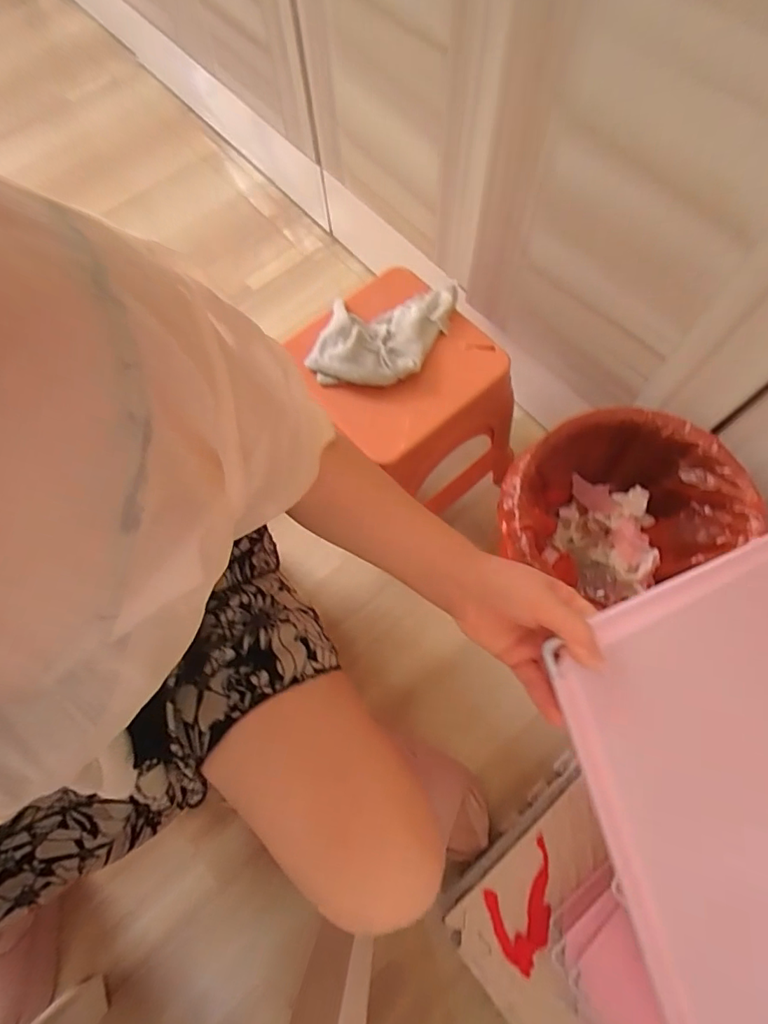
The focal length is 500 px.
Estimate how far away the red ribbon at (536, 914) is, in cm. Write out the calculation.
Endpoints: (541, 835), (525, 977)
Physical span ≈ 16.6 cm
Apparent span = sqrt((541 - 525)^2 + (977 - 835)^2) = 143 px
Distance from the camera = focal length * physical span / apparent span = 500 * 16.6 / 143 = 58.0 cm
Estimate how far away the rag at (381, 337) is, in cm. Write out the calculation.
Endpoints: (305, 365), (456, 287)
Physical span ≈ 20.2 cm
Apparent span = sqrt((456 - 305)^2 + (365 - 287)^2) = 170 px
Distance from the camera = focal length * physical span / apparent span = 500 * 20.2 / 170 = 59.4 cm
